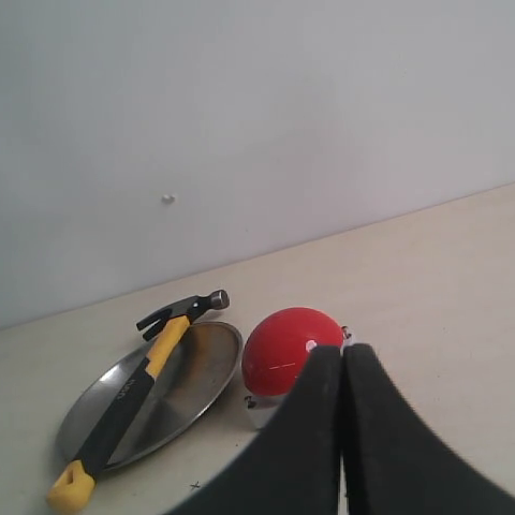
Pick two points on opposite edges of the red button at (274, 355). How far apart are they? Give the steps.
Actual size: about 8.9 cm
Edges: (244, 382), (325, 313)
Size in pixels = sqrt((325 - 244)^2 + (382 - 313)^2) = 106 px
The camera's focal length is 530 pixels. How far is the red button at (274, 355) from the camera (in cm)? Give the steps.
Distance = focal length * actual size / size in pixels = 530 * 8.9 / 106 = 44.5 cm
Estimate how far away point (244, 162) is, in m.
0.703
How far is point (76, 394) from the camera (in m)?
0.635
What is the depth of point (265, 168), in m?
0.705
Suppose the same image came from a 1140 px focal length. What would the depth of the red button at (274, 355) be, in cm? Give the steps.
Distance = focal length * actual size / size in pixels = 1140 * 8.9 / 106 = 95.7 cm
